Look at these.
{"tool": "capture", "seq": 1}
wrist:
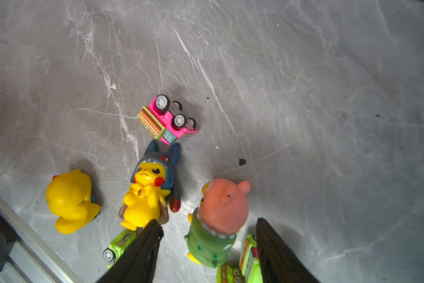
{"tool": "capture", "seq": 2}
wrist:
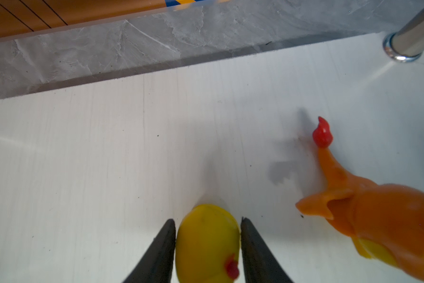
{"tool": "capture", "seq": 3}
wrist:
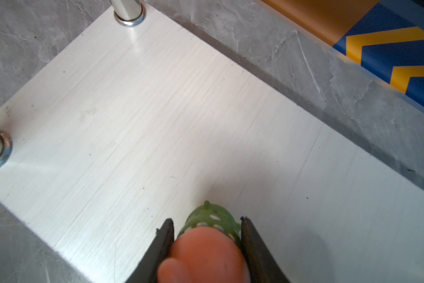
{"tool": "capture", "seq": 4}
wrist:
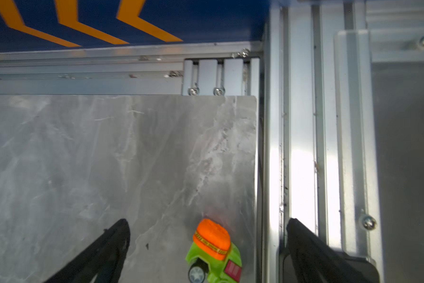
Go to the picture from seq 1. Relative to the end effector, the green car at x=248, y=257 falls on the right.
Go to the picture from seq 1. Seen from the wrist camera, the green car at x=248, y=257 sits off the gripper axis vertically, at 5.7 cm down.
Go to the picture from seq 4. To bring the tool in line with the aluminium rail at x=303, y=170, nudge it right.
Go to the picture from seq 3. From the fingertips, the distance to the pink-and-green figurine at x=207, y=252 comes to 2.7 cm.
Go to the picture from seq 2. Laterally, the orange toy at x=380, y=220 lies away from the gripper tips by 8.5 cm to the right.
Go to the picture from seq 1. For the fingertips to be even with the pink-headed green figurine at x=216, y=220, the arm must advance 1.7 cm.
